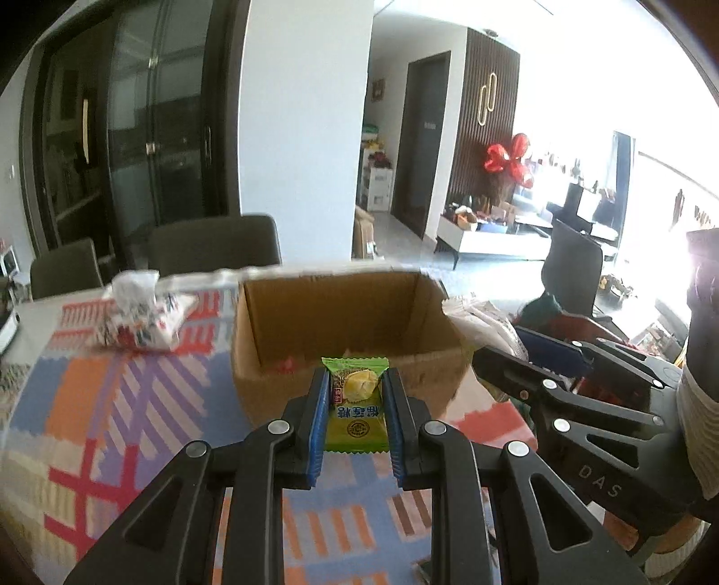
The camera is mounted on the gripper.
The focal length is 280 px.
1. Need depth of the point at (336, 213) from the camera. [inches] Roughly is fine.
55 inches
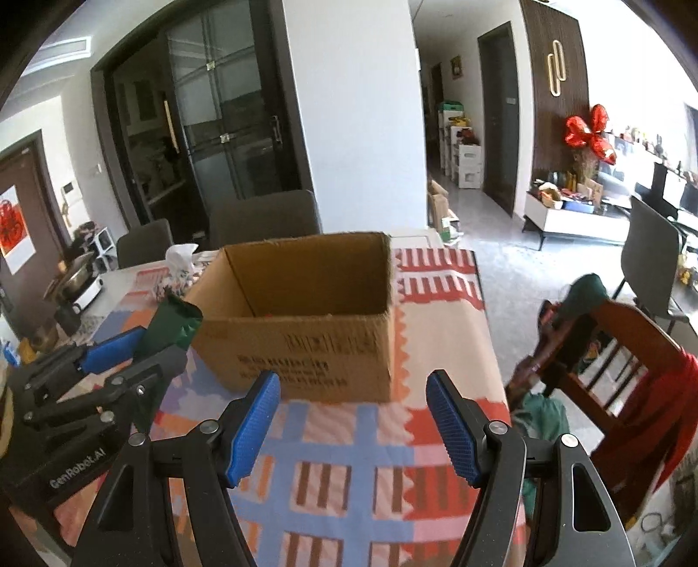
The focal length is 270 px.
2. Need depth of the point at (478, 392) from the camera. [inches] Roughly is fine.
12 inches
